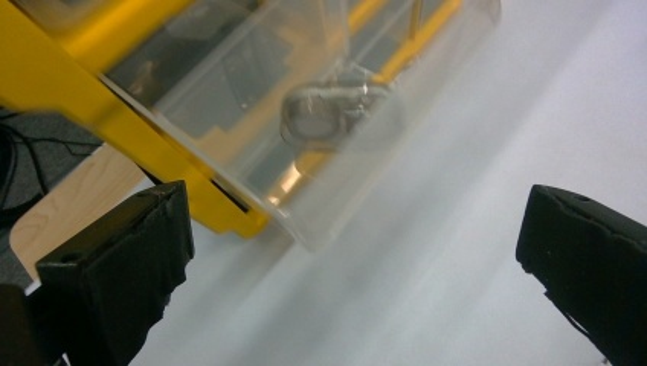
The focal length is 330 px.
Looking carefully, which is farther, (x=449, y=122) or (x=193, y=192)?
(x=449, y=122)

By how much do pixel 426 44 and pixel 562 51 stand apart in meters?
0.134

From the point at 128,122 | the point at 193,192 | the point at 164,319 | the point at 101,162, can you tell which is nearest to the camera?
the point at 128,122

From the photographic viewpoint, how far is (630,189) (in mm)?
272

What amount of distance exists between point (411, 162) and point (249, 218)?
15.4cm

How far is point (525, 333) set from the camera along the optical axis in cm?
24.3

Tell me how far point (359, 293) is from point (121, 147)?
20.0cm

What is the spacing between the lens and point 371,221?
29.0 centimetres

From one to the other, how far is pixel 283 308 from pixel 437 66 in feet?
0.921

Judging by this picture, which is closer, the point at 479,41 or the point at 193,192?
the point at 193,192

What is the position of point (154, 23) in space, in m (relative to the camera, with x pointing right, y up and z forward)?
(-0.069, 0.066, 0.135)

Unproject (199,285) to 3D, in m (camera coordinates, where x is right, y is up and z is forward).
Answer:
(-0.109, -0.090, 0.288)

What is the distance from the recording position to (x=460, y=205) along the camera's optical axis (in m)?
0.285

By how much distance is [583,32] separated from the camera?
13.21 inches

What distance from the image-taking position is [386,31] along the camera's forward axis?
0.305 meters

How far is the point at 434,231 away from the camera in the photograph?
0.918ft

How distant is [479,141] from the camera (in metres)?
0.305

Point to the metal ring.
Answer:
(324, 116)
